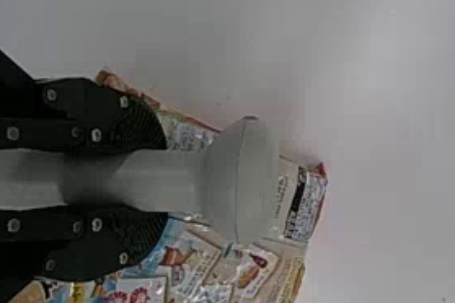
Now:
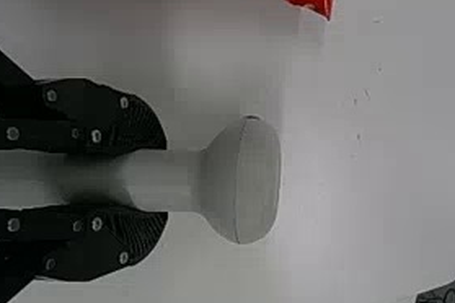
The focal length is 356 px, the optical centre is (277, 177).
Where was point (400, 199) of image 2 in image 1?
out of view
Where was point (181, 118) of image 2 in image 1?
out of view
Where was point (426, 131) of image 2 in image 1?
out of view
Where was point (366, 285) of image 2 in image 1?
out of view
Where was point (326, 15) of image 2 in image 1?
out of view
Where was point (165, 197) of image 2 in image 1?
moved
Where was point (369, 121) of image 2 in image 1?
out of view
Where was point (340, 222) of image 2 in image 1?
out of view
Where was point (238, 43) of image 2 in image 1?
out of view
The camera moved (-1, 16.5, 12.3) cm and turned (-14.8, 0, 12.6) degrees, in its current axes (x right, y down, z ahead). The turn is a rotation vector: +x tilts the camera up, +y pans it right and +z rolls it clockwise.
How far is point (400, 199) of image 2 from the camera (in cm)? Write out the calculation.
In image 1: out of view, so can't triangulate
Depth by eye ≈ 34.2 cm
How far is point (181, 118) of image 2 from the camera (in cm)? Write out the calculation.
In image 1: out of view, so can't triangulate
Depth by eye ≈ 21.9 cm
